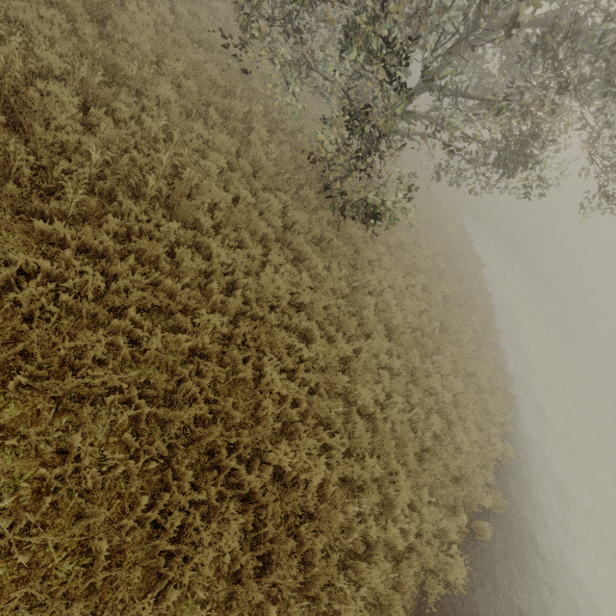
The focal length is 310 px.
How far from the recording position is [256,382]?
19.3 feet

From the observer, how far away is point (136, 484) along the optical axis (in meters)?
3.68

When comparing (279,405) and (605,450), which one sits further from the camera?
(605,450)

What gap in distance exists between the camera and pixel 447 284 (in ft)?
54.7

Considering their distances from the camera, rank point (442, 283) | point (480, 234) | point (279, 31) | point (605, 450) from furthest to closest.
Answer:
1. point (480, 234)
2. point (605, 450)
3. point (442, 283)
4. point (279, 31)

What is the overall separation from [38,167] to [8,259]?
2.02 meters

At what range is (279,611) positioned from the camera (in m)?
4.36

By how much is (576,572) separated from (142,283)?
17.7m

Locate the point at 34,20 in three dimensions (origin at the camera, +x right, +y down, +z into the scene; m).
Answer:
(-5.11, -5.36, 5.75)

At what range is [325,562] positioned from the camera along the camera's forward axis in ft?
16.1

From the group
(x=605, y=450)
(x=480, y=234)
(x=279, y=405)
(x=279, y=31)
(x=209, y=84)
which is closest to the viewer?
(x=279, y=405)

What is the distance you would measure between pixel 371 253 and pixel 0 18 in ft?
32.5

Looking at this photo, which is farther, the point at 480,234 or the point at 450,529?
the point at 480,234

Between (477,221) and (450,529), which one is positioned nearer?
(450,529)

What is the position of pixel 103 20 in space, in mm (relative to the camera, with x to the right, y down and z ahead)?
(-5214, -7324, 7852)

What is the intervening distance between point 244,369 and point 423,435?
544cm

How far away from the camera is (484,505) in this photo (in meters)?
8.50

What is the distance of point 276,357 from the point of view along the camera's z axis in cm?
630

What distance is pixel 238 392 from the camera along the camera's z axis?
18.2 feet

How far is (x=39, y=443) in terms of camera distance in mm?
3545

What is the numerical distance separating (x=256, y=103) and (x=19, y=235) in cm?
861
